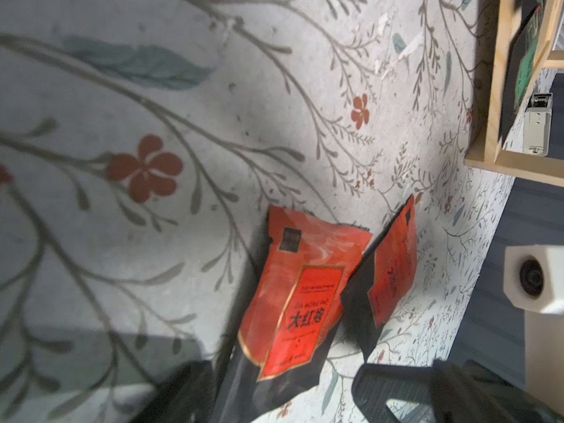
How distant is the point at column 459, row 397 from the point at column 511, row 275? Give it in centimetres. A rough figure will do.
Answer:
12 centimetres
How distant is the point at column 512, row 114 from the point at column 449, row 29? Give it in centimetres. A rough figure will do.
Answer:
11 centimetres
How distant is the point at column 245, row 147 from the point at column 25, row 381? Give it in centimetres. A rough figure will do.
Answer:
7 centimetres
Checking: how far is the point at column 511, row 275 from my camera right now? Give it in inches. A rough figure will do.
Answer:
6 inches
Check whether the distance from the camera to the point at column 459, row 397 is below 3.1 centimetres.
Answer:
No
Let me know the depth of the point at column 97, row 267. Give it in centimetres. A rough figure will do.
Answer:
7 centimetres
